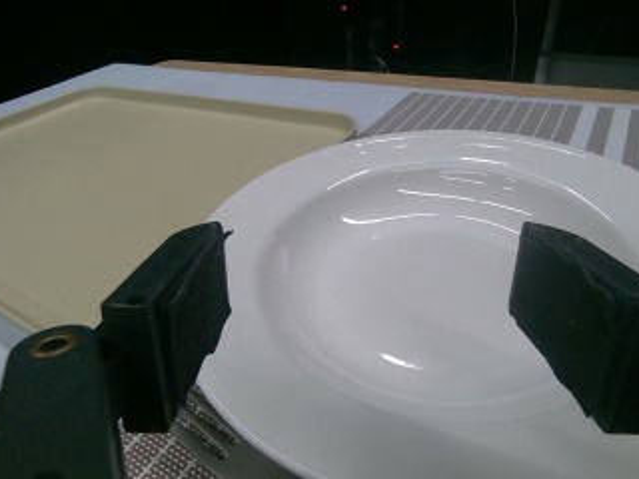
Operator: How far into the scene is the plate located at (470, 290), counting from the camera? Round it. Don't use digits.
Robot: Nineteen centimetres
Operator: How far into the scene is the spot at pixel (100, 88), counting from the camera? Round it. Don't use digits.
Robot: Fifty-two centimetres
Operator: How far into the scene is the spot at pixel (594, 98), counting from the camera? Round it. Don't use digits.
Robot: Forty centimetres
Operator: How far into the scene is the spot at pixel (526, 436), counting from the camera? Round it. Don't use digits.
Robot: Eleven centimetres
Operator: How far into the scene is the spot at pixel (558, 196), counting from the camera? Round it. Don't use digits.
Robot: Twenty-one centimetres
